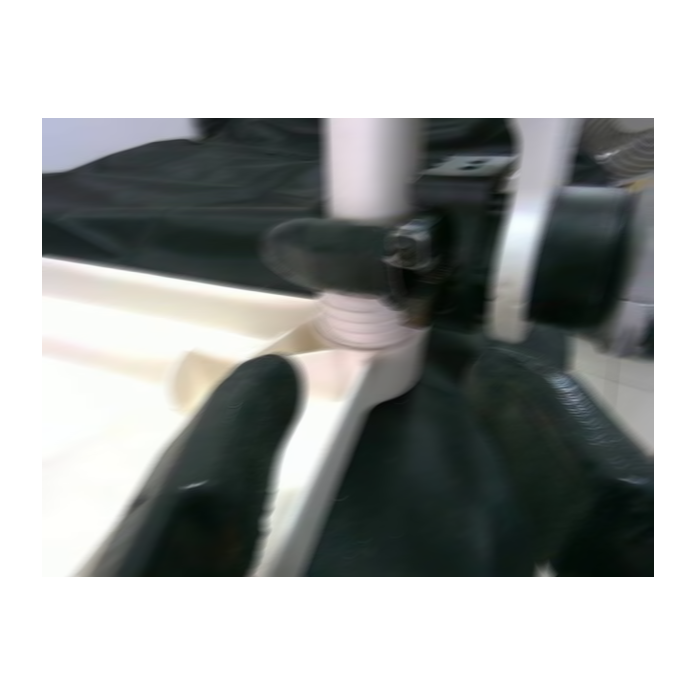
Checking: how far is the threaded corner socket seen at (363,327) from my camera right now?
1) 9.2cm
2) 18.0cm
2)
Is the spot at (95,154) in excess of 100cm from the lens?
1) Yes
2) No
2)
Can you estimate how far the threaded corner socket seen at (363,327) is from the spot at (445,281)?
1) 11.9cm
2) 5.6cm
2)
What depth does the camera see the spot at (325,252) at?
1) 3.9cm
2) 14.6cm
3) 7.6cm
2)
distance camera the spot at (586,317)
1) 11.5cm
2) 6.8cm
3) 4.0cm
1)
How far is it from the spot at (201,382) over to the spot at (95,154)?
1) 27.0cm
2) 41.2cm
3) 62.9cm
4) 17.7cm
3)
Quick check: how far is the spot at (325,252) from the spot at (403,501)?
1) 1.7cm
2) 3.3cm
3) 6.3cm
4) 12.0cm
4)
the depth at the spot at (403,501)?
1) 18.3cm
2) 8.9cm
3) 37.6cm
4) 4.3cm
1)
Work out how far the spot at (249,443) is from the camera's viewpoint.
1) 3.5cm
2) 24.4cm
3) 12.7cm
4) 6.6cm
4)
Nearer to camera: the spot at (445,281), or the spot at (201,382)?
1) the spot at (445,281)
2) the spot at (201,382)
1)
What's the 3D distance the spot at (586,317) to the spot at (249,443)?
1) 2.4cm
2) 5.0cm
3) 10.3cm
3)
